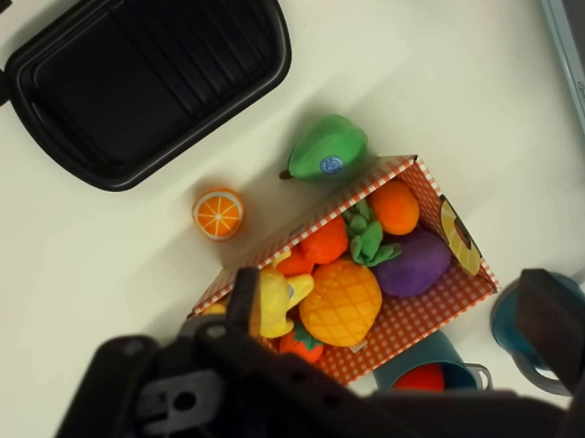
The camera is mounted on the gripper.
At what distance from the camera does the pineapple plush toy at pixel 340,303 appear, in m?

0.489 m

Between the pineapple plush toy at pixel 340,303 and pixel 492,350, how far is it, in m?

0.296 m

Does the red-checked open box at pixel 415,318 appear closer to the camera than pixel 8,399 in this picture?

Yes

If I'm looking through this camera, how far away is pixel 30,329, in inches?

22.0 in

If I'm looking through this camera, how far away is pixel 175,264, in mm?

544 mm

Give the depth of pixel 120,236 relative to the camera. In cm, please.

52.3 cm

